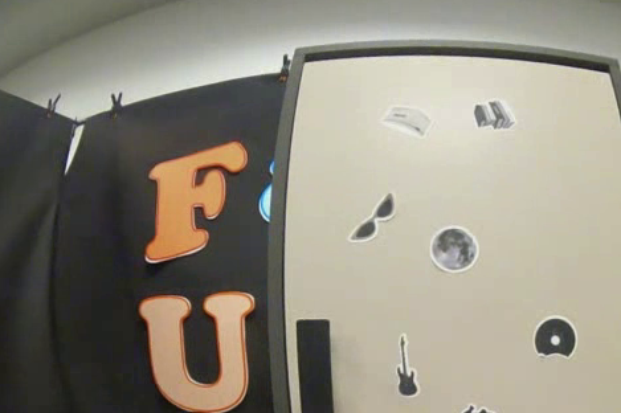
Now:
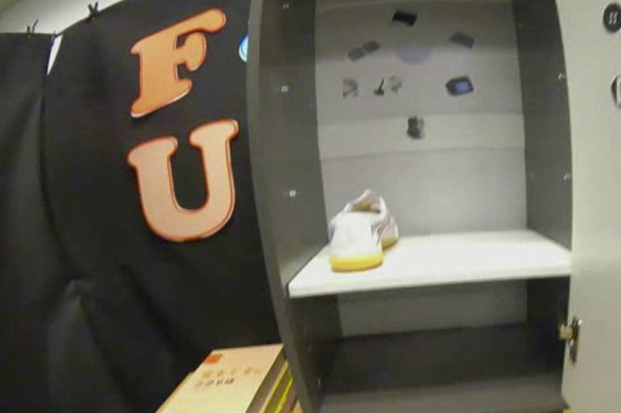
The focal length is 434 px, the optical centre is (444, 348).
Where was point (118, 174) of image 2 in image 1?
[130, 319]
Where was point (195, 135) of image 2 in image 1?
[209, 302]
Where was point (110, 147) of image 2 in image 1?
[123, 286]
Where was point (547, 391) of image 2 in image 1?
out of view
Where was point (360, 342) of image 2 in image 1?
out of view
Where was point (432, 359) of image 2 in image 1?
out of view
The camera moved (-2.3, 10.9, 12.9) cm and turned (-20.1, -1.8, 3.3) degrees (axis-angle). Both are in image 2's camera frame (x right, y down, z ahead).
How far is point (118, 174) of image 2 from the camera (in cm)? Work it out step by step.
In image 1: (130, 319)
Lens distortion: too large to triangulate
Depth by eye ~ 74.9 cm
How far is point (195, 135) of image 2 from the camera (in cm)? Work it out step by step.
In image 1: (209, 302)
Lens distortion: too large to triangulate
Depth by eye ~ 73.9 cm
